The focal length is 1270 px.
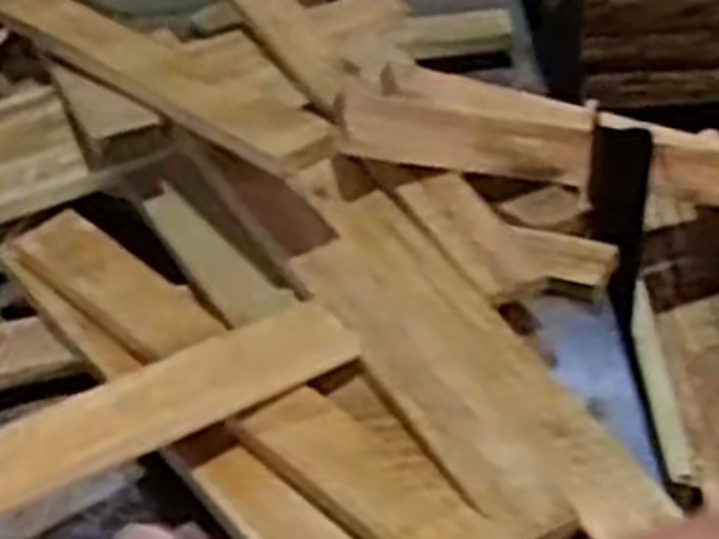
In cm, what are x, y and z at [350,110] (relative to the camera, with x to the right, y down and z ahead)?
(-0.7, -12.2, 96.9)

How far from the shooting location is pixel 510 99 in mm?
1068

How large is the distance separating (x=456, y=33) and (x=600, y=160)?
27.7 centimetres

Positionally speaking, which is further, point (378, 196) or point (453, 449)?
point (378, 196)

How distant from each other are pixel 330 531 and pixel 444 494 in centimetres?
6.9

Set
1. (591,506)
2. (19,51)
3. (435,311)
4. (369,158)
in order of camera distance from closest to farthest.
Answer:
(591,506) → (435,311) → (369,158) → (19,51)

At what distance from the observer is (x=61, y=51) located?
3.627 ft

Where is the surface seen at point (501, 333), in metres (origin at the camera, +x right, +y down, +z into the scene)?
(0.094, 0.042, 0.854)

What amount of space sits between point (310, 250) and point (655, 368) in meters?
0.334

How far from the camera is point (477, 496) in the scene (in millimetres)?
740

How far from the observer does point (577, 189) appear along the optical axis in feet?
3.331

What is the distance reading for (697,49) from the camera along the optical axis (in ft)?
7.451

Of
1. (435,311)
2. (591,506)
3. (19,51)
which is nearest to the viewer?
(591,506)

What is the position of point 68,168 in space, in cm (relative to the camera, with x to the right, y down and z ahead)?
(-23.2, -8.0, 100.2)

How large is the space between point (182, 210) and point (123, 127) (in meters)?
0.086

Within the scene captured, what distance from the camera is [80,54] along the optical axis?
107.9cm

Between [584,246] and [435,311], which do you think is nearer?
[435,311]

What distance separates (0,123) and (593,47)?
1.448 meters

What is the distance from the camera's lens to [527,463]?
768mm

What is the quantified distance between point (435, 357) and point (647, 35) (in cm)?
158.2

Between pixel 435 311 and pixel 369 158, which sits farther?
pixel 369 158

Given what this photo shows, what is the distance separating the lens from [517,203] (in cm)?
100.5

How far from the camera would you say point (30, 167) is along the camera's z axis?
3.285ft
